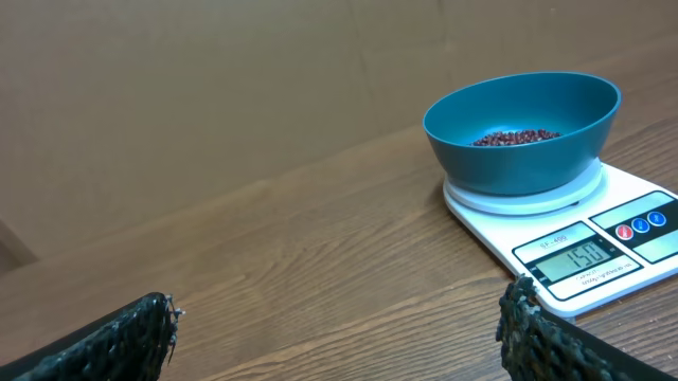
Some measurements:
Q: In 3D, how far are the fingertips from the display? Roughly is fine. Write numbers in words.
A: Twenty-five centimetres.
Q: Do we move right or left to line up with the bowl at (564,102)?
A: Right.
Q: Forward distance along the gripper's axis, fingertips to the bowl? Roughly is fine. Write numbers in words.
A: Twenty-nine centimetres.
